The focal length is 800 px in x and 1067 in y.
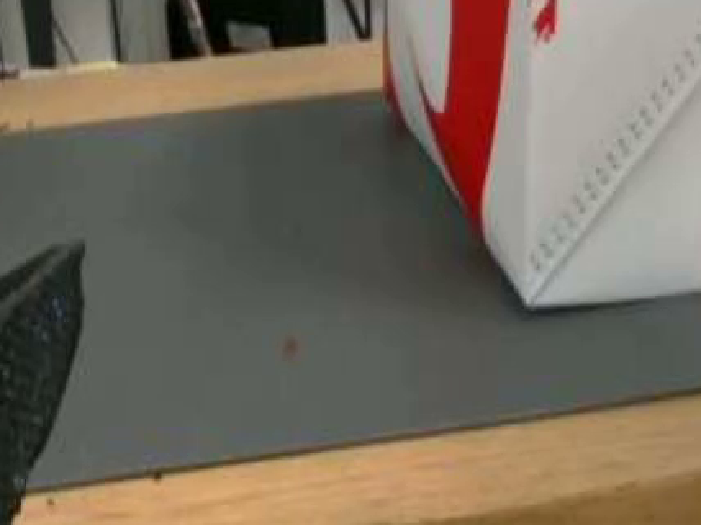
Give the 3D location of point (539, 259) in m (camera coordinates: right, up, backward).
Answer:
(0.060, 0.001, -0.251)

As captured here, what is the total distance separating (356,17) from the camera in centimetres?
262.2

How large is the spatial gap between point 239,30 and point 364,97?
91.97 inches

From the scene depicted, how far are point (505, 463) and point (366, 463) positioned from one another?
3.4cm

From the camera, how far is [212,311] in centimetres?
27.9

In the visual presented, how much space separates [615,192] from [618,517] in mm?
93

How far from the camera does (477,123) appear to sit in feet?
0.947

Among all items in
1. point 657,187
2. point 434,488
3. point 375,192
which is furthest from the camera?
point 375,192

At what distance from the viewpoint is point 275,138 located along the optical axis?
1.607ft

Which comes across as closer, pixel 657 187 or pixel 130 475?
pixel 130 475

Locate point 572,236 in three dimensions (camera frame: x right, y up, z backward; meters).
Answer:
(0.070, 0.006, -0.251)

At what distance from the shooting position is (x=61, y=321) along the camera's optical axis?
0.113 metres

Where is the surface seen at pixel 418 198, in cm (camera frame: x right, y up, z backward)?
(3.1, 2.2, -36.6)

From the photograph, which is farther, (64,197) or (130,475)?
(64,197)

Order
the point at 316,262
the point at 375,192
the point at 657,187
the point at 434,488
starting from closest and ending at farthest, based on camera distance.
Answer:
the point at 434,488 < the point at 657,187 < the point at 316,262 < the point at 375,192

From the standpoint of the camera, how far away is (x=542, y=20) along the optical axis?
0.235 metres

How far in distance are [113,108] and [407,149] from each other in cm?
30.0

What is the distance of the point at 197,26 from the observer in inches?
105.21

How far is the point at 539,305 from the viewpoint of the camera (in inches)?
10.03

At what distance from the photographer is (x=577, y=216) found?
0.819ft

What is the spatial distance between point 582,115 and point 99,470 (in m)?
0.159

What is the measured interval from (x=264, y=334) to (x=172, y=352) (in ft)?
0.098

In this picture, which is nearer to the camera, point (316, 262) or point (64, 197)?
point (316, 262)
